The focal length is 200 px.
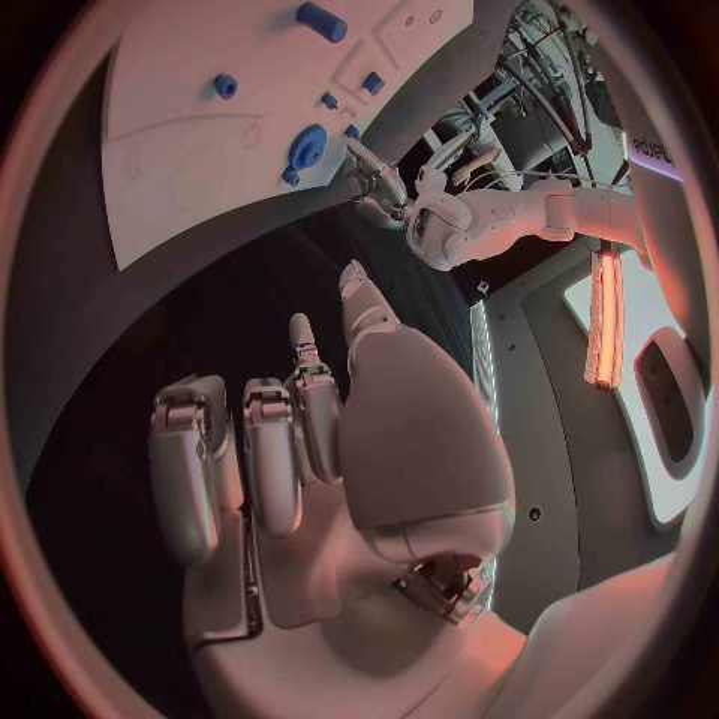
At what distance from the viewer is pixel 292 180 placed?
237 millimetres

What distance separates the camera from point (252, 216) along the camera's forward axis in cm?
26.6

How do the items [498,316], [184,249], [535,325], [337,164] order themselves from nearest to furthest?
[184,249] < [337,164] < [535,325] < [498,316]

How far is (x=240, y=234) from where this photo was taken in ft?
0.90

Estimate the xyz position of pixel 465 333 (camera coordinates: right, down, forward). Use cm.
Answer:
(125.6, -24.2, 207.8)

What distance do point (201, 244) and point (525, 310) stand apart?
255.2 centimetres

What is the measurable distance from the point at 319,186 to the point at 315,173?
0.06 metres

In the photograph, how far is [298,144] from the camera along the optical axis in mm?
192

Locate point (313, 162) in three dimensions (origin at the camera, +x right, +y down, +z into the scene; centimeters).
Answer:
(-5.8, -22.6, 23.3)

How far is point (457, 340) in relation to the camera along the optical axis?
188.1cm

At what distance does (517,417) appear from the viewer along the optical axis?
1.24 m

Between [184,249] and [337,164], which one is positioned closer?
[184,249]

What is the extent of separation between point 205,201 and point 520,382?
2.00 m

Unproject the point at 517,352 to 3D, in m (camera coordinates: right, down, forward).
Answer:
(1.532, -0.054, 1.530)

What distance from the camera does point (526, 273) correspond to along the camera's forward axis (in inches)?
76.39

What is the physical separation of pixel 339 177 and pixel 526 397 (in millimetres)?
1753

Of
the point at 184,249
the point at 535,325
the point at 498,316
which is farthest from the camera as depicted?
the point at 498,316

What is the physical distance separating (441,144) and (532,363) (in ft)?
5.34

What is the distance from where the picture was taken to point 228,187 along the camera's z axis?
6.70 inches

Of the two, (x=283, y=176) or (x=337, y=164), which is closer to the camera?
(x=283, y=176)

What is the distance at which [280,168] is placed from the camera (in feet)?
0.71

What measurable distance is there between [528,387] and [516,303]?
99.8cm
